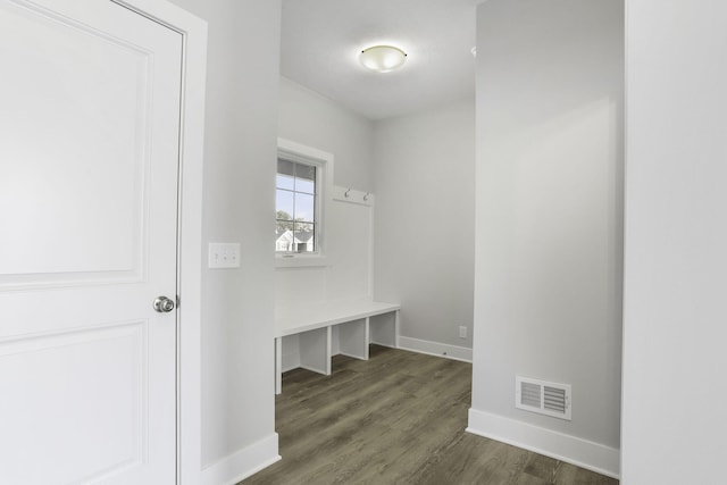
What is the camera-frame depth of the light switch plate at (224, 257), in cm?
169.3
